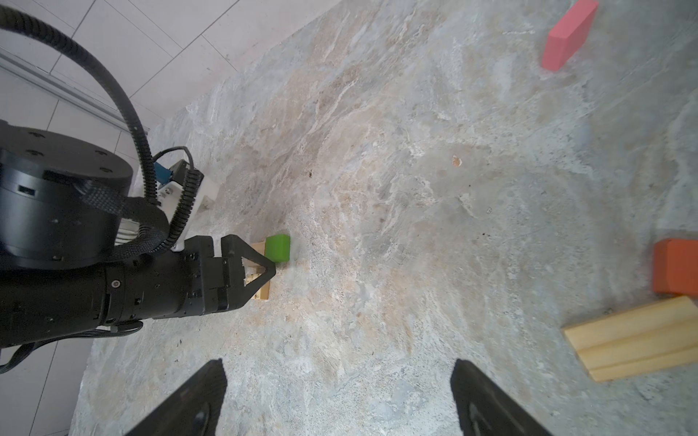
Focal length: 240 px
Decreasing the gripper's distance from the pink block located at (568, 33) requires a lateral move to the right.
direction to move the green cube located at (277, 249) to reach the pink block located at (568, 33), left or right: right
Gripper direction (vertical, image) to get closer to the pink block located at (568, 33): up.
